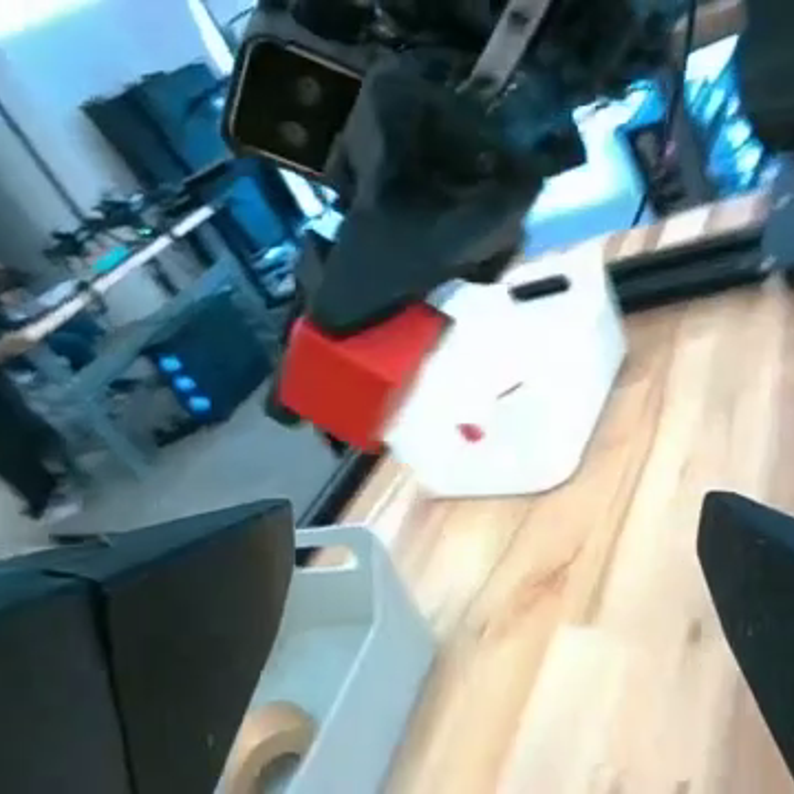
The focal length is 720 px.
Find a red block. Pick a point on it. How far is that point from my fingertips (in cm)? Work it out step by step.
Where the fingertips would meet: at (492, 528), depth: about 11.0 cm
Red block: at (347, 376), depth: about 18.2 cm
Forward = object depth - fingertip depth = 18.2 - 11.0 = 7.2 cm
Right of the fingertips: about -3.0 cm
Down from the fingertips: about -2.6 cm
Total distance = sqrt(forward^2 + right^2 + down^2) = sqrt(7.2^2 + (-3.0)^2 + (-2.6)^2) = 8.2 cm
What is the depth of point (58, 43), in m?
4.374
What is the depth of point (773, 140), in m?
0.479
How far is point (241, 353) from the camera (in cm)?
350.4
